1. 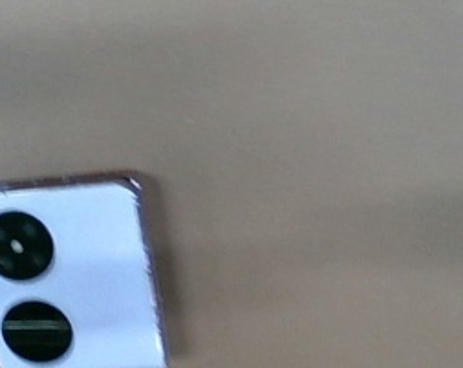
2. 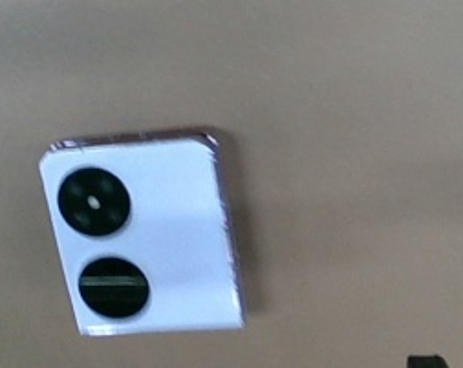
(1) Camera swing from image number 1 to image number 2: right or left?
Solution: Left
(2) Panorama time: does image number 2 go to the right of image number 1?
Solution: No
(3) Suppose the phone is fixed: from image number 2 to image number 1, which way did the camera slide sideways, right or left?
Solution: Right
